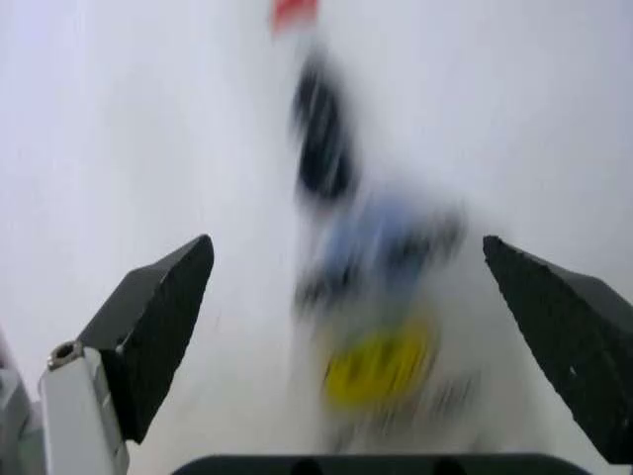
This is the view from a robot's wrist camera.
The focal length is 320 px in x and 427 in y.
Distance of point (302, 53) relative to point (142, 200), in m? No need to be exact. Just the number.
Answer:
0.29
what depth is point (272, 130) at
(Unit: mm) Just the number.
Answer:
394
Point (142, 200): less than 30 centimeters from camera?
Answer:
no
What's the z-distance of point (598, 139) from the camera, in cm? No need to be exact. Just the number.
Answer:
30
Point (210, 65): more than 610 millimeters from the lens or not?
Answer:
no
